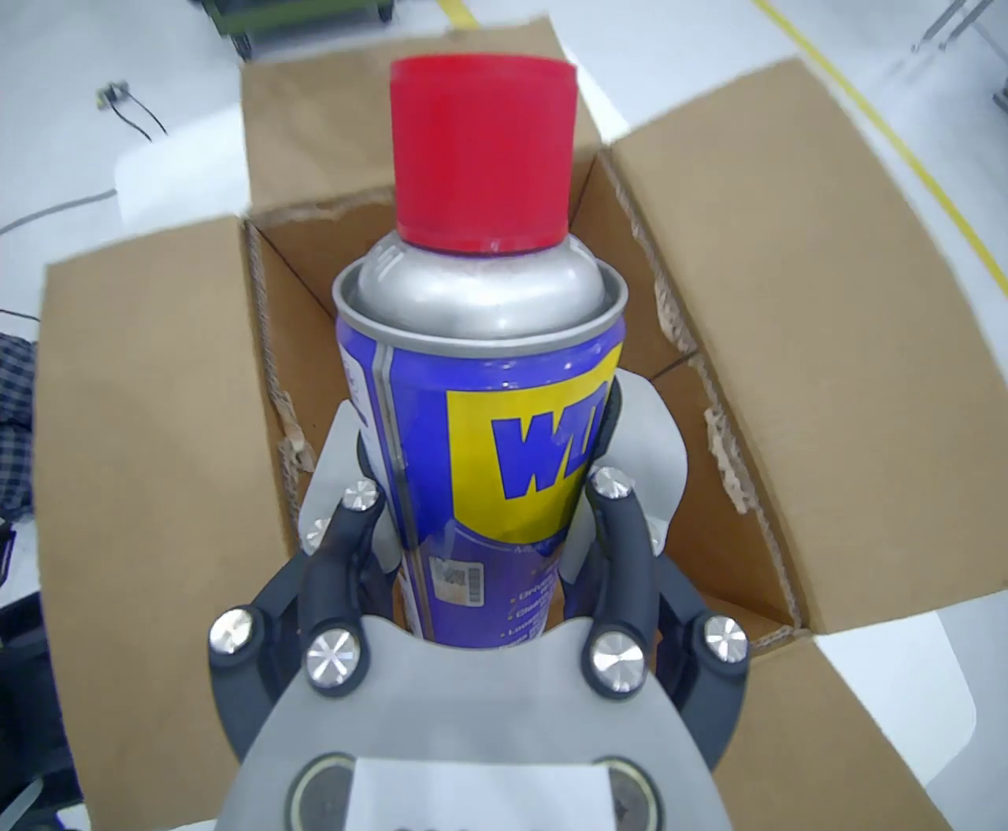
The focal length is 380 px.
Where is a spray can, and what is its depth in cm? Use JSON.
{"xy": [481, 324], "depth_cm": 6.5}
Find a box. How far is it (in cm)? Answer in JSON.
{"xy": [813, 350], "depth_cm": 18.3}
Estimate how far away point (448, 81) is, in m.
0.054
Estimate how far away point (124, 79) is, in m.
1.205
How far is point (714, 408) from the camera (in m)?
0.203
